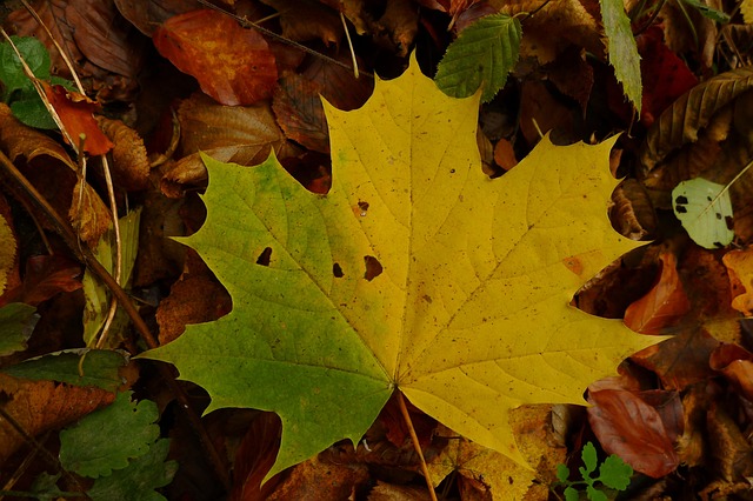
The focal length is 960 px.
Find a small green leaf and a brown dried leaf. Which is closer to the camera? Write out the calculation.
Small green leaf: at (110, 438), depth ≈ 29.1 cm
Brown dried leaf: at (219, 55), depth ≈ 32.5 cm
Comparison: 29.1 < 32.5
Answer: small green leaf
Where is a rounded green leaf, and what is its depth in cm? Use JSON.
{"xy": [704, 212], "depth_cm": 35.1}
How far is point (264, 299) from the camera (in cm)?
27.8
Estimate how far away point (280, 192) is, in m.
0.278
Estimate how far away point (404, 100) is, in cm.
28.1
